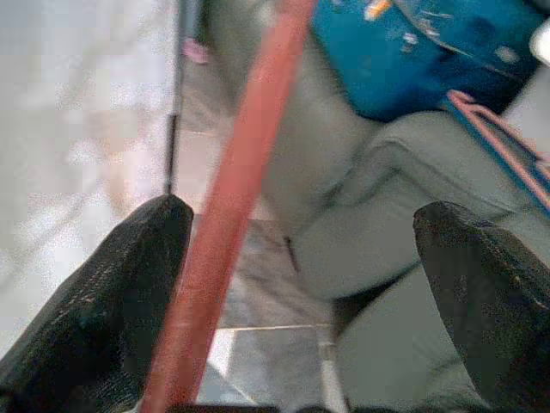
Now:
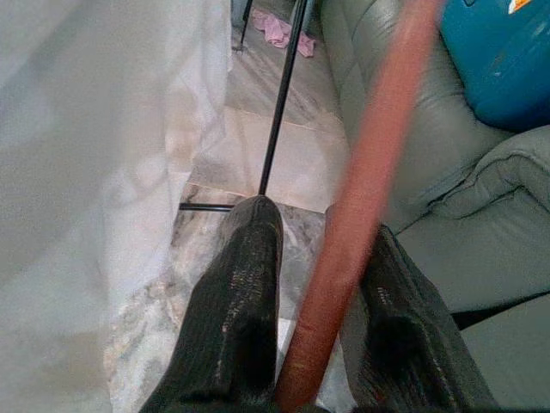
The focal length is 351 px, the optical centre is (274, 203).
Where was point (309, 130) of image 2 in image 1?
[210, 136]
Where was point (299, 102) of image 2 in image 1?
[196, 109]
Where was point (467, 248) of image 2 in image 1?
[363, 231]
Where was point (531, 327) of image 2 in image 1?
[419, 291]
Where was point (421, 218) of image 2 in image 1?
[321, 209]
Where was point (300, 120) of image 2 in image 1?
[198, 127]
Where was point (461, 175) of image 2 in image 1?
[349, 165]
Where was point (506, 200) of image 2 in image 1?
[388, 184]
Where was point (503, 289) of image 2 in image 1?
[395, 262]
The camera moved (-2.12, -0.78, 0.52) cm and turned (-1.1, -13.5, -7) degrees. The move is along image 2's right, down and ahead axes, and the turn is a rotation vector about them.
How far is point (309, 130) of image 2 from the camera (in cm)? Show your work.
Same point in image 1: (210, 136)
Lens distortion: small
Corrected for the turn = (210, 136) rotated by (1.1, 13.5, 7) degrees = (302, 128)
Disparity in x = 302 - 309 = -7 px, too small to triangulate
Estimated depth ≈ 107.0 cm
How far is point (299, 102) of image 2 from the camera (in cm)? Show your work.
Same point in image 1: (196, 109)
Lens distortion: small
Corrected for the turn = (196, 109) rotated by (1.1, 13.5, 7) degrees = (292, 100)
Disparity in x = 292 - 299 = -7 px, too small to triangulate
Estimated depth ≈ 111.7 cm
